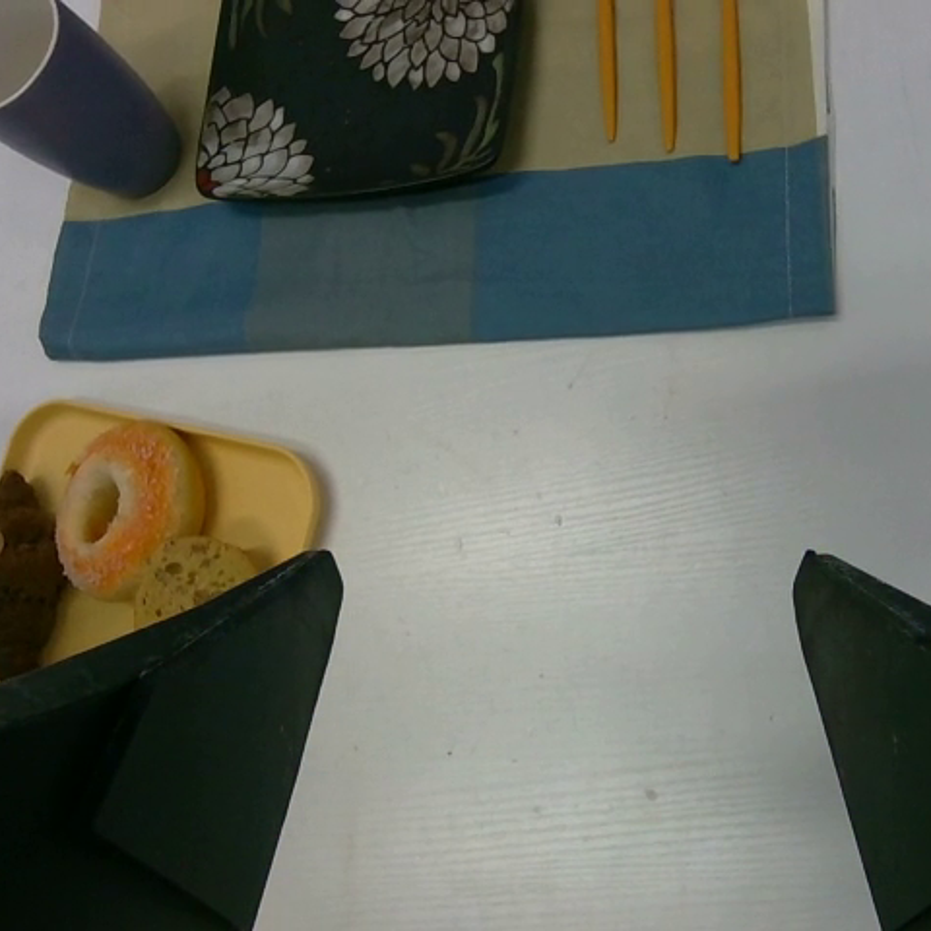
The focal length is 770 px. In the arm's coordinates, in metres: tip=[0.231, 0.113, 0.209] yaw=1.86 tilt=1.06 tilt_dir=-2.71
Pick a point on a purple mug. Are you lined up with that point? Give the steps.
Purple mug: at (35, 78)
Spot straight below the gripper: (686, 588)
Offset right in the picture ≈ -0.303 m
Offset up in the picture ≈ 0.253 m
Picture right, in the arm's axes = (cos(yaw), sin(yaw)) = (cos(1.86), sin(1.86)) = (-0.285, 0.958)
Picture up, in the arm's axes = (-sin(yaw), cos(yaw)) = (-0.958, -0.285)
Move = offset right * picture right + offset up * picture up = -0.303 * (-0.285, 0.958) + 0.253 * (-0.958, -0.285) = (-0.156, -0.362) m
Target = tip + move = (0.231, 0.113) + (-0.156, -0.362) = (0.075, -0.249) m
Distance to move = sqrt((-0.156)^2 + (-0.362)^2) = 0.394 m
Lined up (within 0.02 m)? 0.394 >= 0.02, so no
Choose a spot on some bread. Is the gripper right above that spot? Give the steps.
Bread: at (191, 571)
Spot straight below the gripper: (686, 588)
Offset right in the picture ≈ -0.240 m
Offset up in the picture ≈ 0.010 m
Picture right, in the arm's axes = (cos(yaw), sin(yaw)) = (cos(1.86), sin(1.86)) = (-0.285, 0.958)
Picture up, in the arm's axes = (-sin(yaw), cos(yaw)) = (-0.958, -0.285)
Move = offset right * picture right + offset up * picture up = -0.240 * (-0.285, 0.958) + 0.010 * (-0.958, -0.285) = (0.059, -0.233) m
Target = tip + move = (0.231, 0.113) + (0.059, -0.233) = (0.290, -0.120) m
Distance to move = sqrt(0.059^2 + (-0.233)^2) = 0.240 m
Lined up (within 0.02 m)? 0.240 >= 0.02, so no
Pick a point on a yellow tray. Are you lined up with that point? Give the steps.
Yellow tray: at (264, 499)
Spot straight below the gripper: (686, 588)
Offset right in the picture ≈ -0.225 m
Offset up in the picture ≈ 0.050 m
Picture right, in the arm's axes = (cos(yaw), sin(yaw)) = (cos(1.86), sin(1.86)) = (-0.285, 0.958)
Picture up, in the arm's axes = (-sin(yaw), cos(yaw)) = (-0.958, -0.285)
Move = offset right * picture right + offset up * picture up = -0.225 * (-0.285, 0.958) + 0.050 * (-0.958, -0.285) = (0.016, -0.230) m
Target = tip + move = (0.231, 0.113) + (0.016, -0.230) = (0.247, -0.117) m
Distance to move = sqrt(0.016^2 + (-0.230)^2) = 0.231 m
Lined up (within 0.02 m)? 0.231 >= 0.02, so no
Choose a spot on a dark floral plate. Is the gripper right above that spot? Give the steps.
Dark floral plate: at (338, 97)
Spot straight below the gripper: (686, 588)
Offset right in the picture ≈ -0.190 m
Offset up in the picture ≈ 0.284 m
Picture right, in the arm's axes = (cos(yaw), sin(yaw)) = (cos(1.86), sin(1.86)) = (-0.285, 0.958)
Picture up, in the arm's axes = (-sin(yaw), cos(yaw)) = (-0.958, -0.285)
Move = offset right * picture right + offset up * picture up = -0.190 * (-0.285, 0.958) + 0.284 * (-0.958, -0.285) = (-0.218, -0.263) m
Target = tip + move = (0.231, 0.113) + (-0.218, -0.263) = (0.013, -0.150) m
Distance to move = sqrt((-0.218)^2 + (-0.263)^2) = 0.342 m
Lined up (within 0.02 m)? 0.342 >= 0.02, so no
